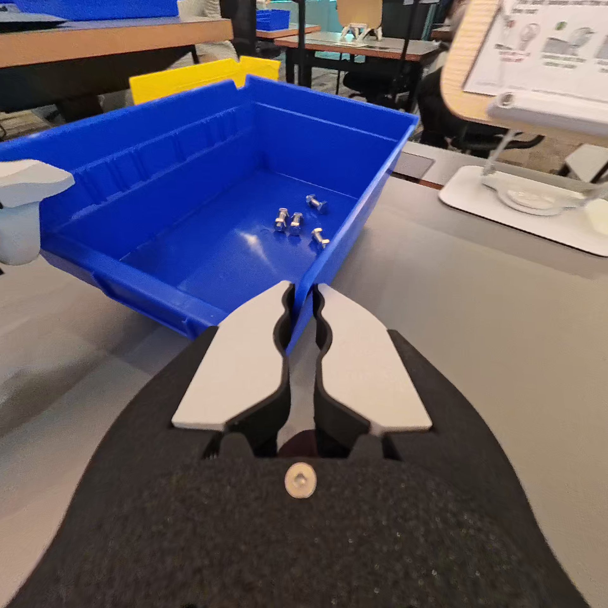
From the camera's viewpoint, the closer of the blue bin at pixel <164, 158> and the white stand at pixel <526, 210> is the blue bin.
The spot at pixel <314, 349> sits 22.5cm from the camera.
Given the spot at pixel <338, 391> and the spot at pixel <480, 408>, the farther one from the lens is the spot at pixel <480, 408>.
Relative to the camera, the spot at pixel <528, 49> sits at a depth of 25.3cm.
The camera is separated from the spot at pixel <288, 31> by 212.6cm.
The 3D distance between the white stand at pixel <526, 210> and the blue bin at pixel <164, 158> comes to 46.4cm.
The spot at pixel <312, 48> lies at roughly 192.1cm from the camera.
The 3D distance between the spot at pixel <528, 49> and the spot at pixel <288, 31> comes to 277.5cm.
